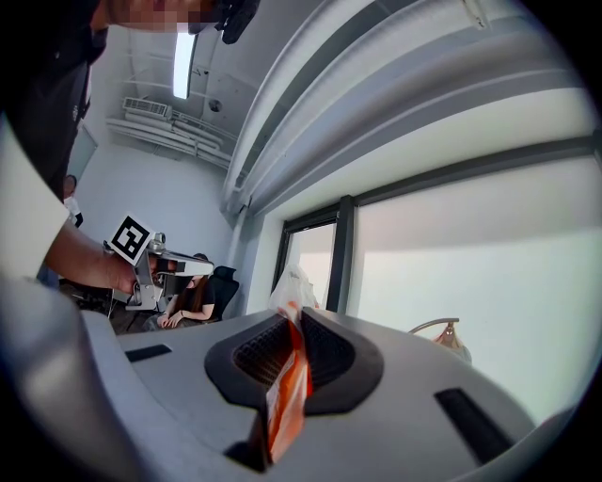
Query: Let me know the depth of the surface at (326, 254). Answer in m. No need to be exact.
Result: 1.12 meters
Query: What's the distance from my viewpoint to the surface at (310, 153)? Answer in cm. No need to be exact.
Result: 94 centimeters
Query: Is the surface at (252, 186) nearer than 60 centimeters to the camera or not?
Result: no
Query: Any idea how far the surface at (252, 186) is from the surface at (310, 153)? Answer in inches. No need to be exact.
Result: 29 inches
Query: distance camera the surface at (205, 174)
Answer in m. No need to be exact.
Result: 2.16 meters
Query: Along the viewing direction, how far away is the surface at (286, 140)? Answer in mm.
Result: 786 millimeters
